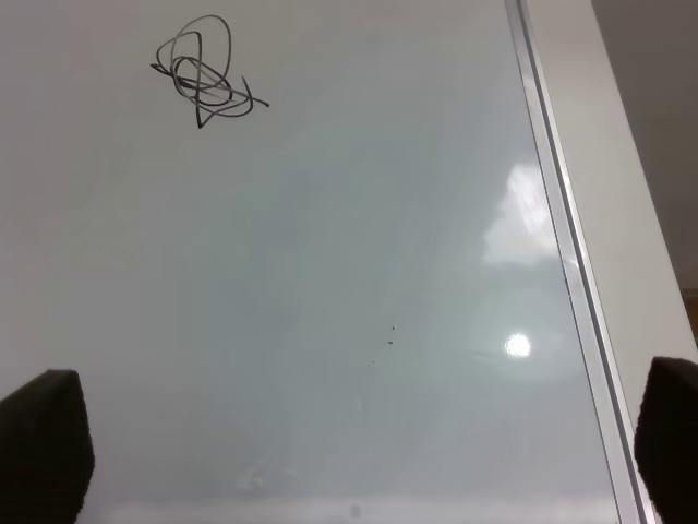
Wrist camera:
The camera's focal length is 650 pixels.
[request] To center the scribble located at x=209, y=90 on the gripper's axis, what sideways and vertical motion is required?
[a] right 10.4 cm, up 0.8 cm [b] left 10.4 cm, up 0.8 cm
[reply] [b] left 10.4 cm, up 0.8 cm
